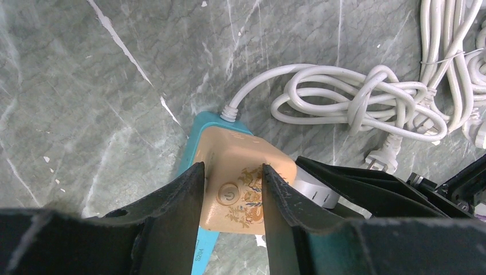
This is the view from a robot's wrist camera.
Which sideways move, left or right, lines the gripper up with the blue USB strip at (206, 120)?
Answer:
left
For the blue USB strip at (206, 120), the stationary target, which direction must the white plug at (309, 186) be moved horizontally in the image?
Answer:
left
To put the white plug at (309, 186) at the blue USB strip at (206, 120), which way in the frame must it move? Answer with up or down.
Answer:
up
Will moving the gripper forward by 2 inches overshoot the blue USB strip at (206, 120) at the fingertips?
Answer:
no
